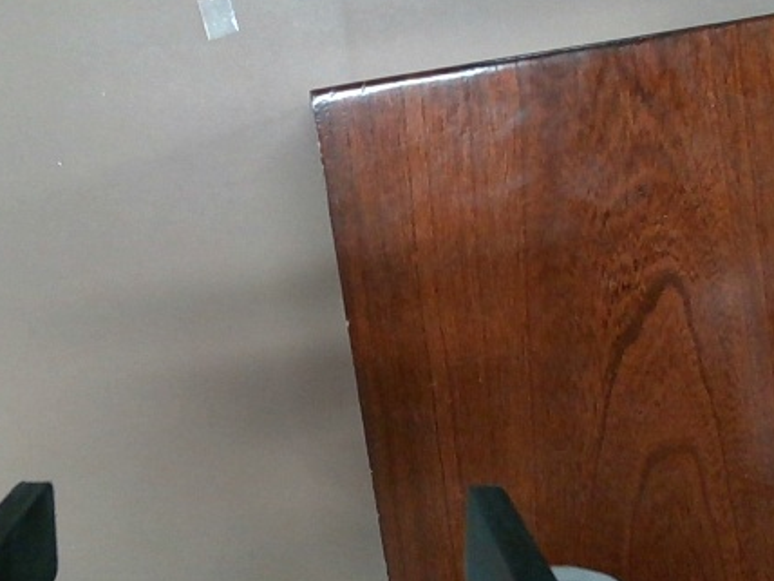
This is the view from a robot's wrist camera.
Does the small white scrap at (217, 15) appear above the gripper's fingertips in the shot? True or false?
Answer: True
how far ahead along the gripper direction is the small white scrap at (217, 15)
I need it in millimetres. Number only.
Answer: 374
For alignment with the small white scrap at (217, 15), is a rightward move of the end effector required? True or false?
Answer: False
